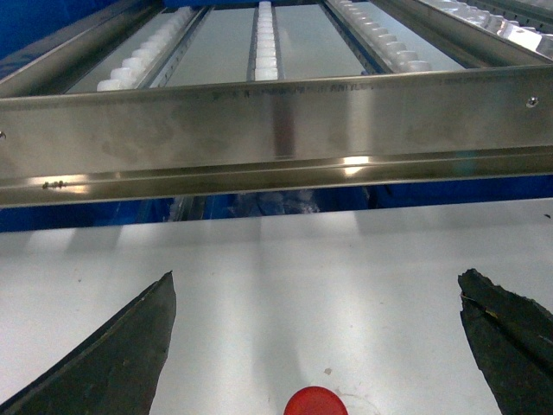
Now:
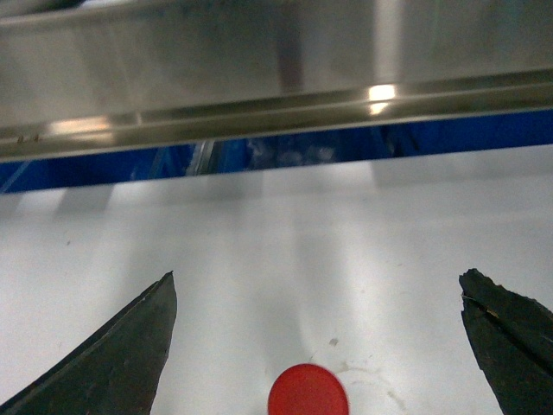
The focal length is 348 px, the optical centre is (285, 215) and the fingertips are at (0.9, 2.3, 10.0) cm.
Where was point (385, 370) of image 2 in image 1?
[372, 395]
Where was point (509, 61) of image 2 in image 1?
[465, 143]
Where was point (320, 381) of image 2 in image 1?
[327, 400]
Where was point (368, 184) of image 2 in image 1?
[353, 231]
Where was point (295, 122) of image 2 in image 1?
[285, 181]
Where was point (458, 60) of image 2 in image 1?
[426, 140]
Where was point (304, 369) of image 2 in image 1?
[311, 391]
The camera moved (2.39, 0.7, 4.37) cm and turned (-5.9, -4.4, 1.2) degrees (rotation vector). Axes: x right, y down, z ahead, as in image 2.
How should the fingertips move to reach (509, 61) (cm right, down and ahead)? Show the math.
Same point in image 1: (465, 143)
Lens distortion: small
Without the rotation = (465, 143) rotated by (5.9, 4.4, -1.2) degrees = (504, 96)
Shift in y = 96 − 61 = 35 px
Pixels from centre = 96 − 215 = -119 px
Depth = (focal length × move down − pixels from centre × move ahead) / shift = (348 × 0.7 − (-119) × 4.37) / 35 = (243.6 − (-520.03)) / 35 = 763.63 / 35 = 21.8 cm
Right of the camera ≈ 14.1 cm
Down from the camera ≈ -9.8 cm
From the fingertips = (right, down, depth) − fingertips = (14.1, -9.8, 21.8) − (0.9, 2.3, 10.0) = (13.2, -12.1, 11.8) cm
Is that point where the fingertips would close? no
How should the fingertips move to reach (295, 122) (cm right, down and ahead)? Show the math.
Same point in image 1: (285, 181)
Lens distortion: small
Without the rotation = (285, 181) rotated by (5.9, 4.4, -1.2) degrees = (311, 144)
Shift in y = 144 − 122 = 22 px
Pixels from centre = 144 − 215 = -71 px
Depth = (focal length × move down − pixels from centre × move ahead) / shift = (348 × 0.7 − (-71) × 4.37) / 22 = (243.6 − (-310.27)) / 22 = 553.87 / 22 = 25.2 cm
Right of the camera = (x − centre x) × depth / focal length = (295 − 285) × 25.2 / 348 = 0.7 cm
Down from the camera = (y − centre y) × depth / focal length = (122 − 215) × 25.2 / 348 = -6.7 cm
From the fingertips = (right, down, depth) − fingertips = (0.7, -6.7, 25.2) − (0.9, 2.3, 10.0) = (-0.2, -9.0, 15.2) cm
Is that point where the fingertips would close? no
